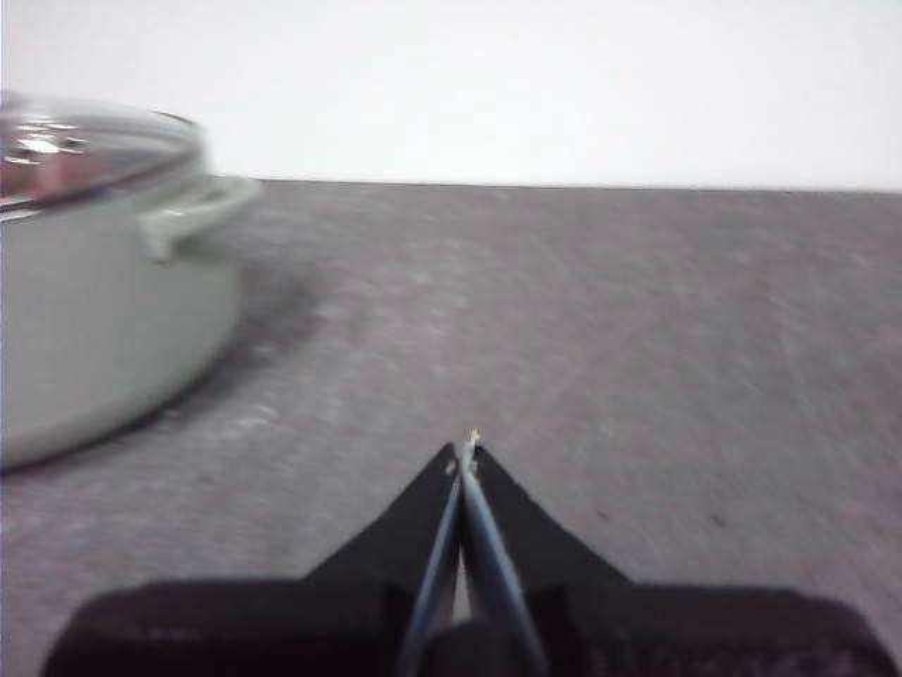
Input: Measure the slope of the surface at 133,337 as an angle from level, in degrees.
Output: 89 degrees.
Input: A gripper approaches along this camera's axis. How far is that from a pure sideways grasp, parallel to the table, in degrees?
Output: 30 degrees.
